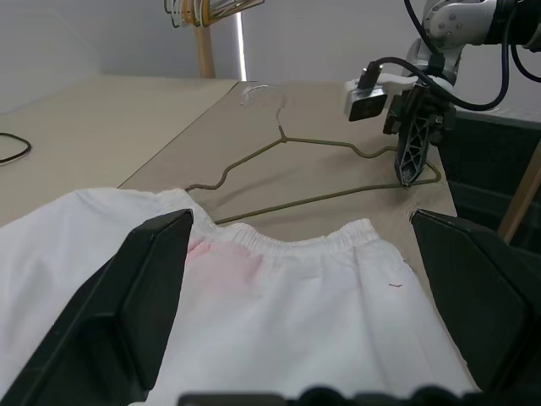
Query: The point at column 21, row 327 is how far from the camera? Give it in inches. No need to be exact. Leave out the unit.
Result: 9
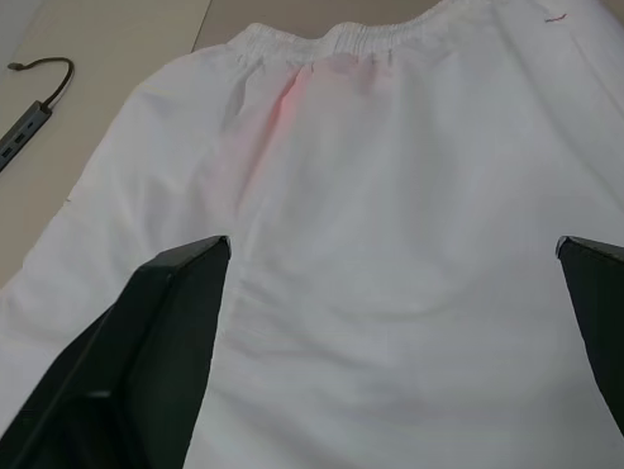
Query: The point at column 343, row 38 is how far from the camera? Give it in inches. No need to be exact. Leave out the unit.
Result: 12
